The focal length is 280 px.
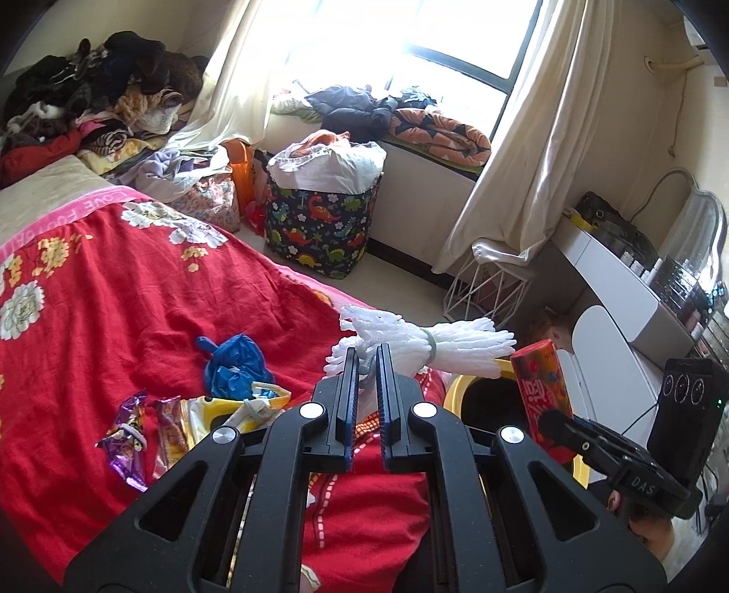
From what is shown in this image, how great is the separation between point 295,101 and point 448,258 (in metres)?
1.256

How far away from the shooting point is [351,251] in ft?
4.237

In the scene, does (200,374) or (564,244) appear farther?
(564,244)

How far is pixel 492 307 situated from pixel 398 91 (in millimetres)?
1342

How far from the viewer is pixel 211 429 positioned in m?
0.188

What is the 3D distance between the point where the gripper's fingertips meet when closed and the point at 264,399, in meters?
0.127

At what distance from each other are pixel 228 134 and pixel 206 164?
0.322 metres

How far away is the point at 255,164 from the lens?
1.443 m

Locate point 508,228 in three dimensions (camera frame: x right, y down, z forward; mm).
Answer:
(686, -296, 1193)

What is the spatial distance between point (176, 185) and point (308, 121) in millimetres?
826

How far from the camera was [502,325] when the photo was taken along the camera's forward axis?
1286 millimetres

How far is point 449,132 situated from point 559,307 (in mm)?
1125

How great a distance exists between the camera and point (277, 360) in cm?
29.7

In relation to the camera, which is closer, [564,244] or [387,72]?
[564,244]

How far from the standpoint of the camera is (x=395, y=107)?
4.127 feet

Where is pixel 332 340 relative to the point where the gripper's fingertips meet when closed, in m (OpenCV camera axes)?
(-0.039, 0.027, 0.211)

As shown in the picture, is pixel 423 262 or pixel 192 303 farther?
pixel 423 262

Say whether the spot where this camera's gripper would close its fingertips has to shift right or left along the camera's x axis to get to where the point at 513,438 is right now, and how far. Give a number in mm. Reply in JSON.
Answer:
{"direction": "right", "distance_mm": 41}

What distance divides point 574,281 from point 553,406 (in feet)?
4.938

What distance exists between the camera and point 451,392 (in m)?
0.314

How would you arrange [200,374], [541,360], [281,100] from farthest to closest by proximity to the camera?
[281,100]
[200,374]
[541,360]

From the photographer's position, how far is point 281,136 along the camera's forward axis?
55.94 inches

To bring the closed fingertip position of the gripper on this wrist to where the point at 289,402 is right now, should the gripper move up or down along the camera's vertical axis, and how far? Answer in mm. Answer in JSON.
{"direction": "down", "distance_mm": 74}

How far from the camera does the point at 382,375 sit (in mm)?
97

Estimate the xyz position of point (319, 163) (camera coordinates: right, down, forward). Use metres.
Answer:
(-0.175, -0.488, 0.993)

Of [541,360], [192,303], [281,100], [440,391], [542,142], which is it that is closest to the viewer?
[541,360]

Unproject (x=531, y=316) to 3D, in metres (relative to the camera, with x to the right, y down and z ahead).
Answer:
(0.914, 0.144, 1.335)
